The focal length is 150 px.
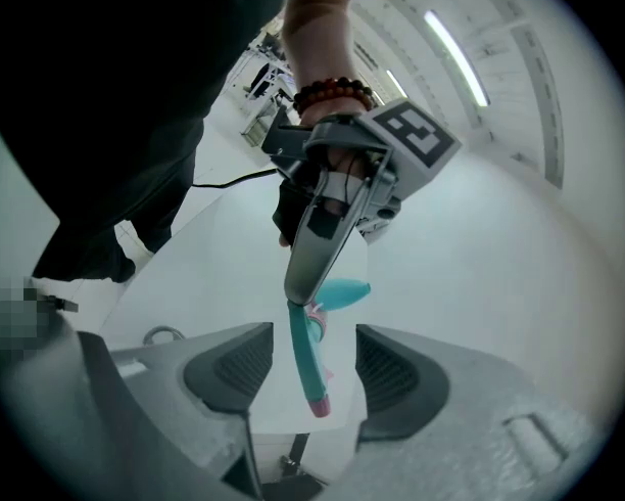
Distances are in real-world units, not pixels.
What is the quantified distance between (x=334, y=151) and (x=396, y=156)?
5.0cm

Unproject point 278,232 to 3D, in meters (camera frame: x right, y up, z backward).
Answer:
(-0.083, 0.043, -0.366)

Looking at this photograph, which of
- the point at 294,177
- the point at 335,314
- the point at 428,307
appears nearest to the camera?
the point at 294,177

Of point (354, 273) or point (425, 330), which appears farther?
point (425, 330)

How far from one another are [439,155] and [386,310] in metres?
1.312

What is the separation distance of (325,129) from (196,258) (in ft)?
0.825

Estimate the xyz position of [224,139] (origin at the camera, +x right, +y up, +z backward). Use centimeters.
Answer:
(-85.5, 106.5, -117.2)

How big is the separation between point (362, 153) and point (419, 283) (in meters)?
1.341

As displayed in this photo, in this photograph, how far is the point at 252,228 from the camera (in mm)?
315

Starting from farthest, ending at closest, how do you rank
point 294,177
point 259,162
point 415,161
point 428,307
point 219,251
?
point 259,162
point 428,307
point 219,251
point 294,177
point 415,161

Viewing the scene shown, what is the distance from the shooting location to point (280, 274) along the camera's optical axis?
0.334 meters

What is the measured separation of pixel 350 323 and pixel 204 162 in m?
1.460

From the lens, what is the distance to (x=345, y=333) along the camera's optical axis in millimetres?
443

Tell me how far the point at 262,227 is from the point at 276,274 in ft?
0.358

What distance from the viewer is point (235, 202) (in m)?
0.298

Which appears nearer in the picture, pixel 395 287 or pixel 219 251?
pixel 219 251

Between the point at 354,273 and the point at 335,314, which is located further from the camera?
the point at 354,273

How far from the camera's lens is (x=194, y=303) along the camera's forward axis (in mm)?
194

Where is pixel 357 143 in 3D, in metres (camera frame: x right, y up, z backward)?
(0.035, 0.083, -0.103)

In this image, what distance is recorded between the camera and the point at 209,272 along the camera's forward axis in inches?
8.88

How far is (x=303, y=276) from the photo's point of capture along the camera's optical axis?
0.120m

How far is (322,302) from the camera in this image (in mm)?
355

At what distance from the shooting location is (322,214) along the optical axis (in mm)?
110
